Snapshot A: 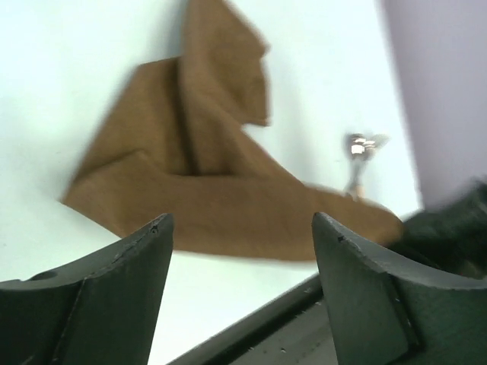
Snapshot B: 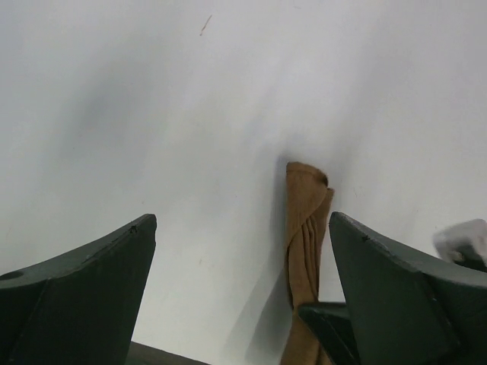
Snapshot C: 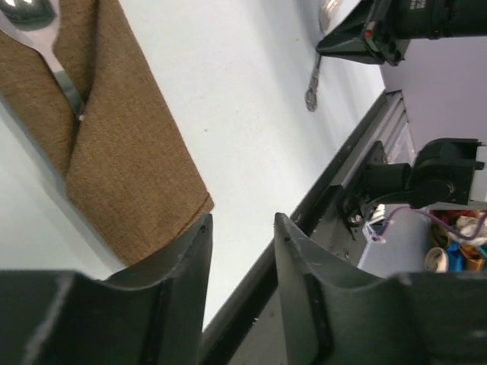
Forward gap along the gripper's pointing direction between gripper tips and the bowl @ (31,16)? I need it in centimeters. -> roughly 8.7 cm
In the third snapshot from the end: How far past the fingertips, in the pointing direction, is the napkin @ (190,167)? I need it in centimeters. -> roughly 14.2 cm
